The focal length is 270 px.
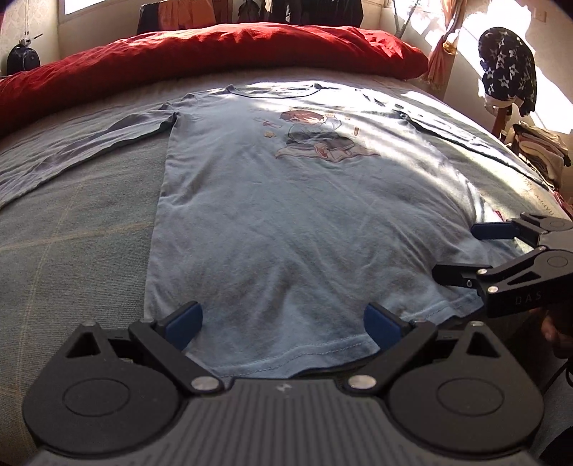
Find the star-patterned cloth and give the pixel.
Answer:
[508, 64]

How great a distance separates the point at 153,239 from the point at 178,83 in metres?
0.577

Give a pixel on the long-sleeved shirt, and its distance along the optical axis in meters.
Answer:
(287, 216), 0.215 meters

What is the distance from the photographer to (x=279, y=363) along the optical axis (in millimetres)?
136

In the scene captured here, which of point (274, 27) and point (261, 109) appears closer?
point (261, 109)

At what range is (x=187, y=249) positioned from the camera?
18.3 cm

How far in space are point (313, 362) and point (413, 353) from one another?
0.078 meters

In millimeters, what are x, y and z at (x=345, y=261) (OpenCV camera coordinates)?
(45, 14, 188)

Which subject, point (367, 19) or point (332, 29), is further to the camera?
point (367, 19)

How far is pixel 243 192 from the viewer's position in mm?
233

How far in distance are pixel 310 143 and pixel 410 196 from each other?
13.4 cm

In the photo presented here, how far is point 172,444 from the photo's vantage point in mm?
39

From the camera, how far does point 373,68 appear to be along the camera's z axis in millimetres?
748

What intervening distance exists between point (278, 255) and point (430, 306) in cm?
11.7

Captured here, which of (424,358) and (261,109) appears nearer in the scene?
(424,358)

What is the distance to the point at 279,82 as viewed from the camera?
0.549 meters

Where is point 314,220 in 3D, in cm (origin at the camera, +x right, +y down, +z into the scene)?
(2.5, -1.7, 21.4)

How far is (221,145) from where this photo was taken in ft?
0.945

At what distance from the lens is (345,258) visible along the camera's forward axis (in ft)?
0.623
